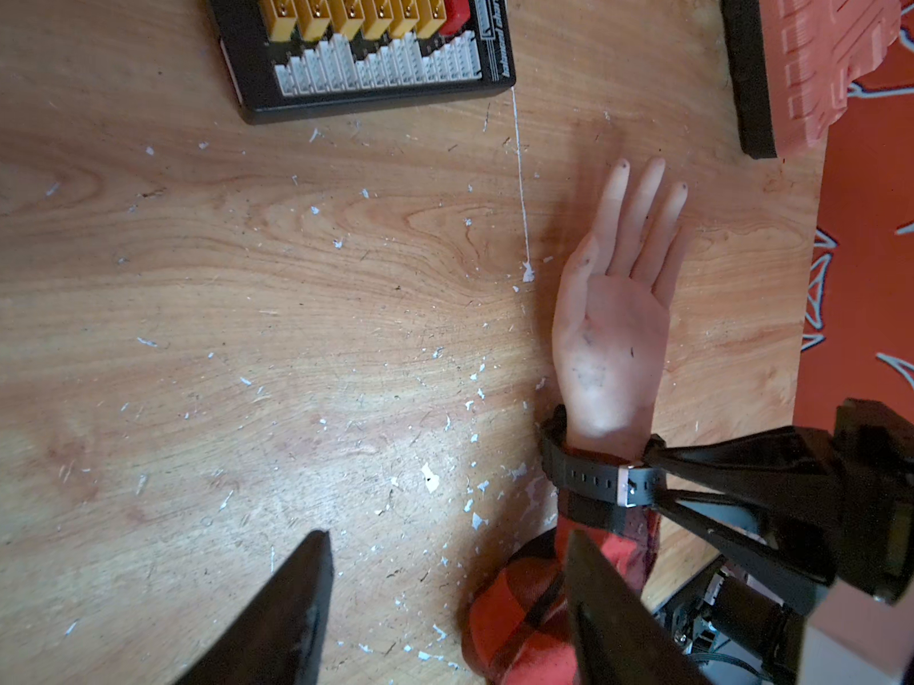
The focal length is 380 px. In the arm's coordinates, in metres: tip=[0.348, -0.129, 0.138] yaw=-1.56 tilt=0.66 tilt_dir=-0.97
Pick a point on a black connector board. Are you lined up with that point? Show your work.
Black connector board: pixel (296, 79)
Where the gripper would land if lowered vertically: (317, 412)
Error right in the image: about -0.009 m
Error up in the image: about 0.138 m
Image right, in the arm's axes = (cos(yaw), sin(yaw)) = (cos(-1.56), sin(-1.56)) = (0.011, -1.000)
Image up, in the arm's axes = (-sin(yaw), cos(yaw)) = (1.000, 0.011)
Move = error right * image right + error up * image up = -0.009 * (0.011, -1.000) + 0.138 * (1.000, 0.011) = (0.138, 0.011) m
Target = tip + move = (0.348, -0.129) + (0.138, 0.011) = (0.486, -0.118) m
Length of the move = sqrt(0.138^2 + 0.011^2) = 0.138 m
Lined up (within 0.02 m)? 0.138 >= 0.02, so no
